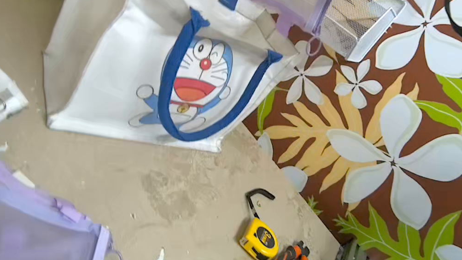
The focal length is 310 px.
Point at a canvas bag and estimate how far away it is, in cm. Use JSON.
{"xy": [119, 61], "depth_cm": 37.3}
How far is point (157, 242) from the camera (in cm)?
37.7
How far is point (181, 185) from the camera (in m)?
0.473
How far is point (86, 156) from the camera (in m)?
0.396
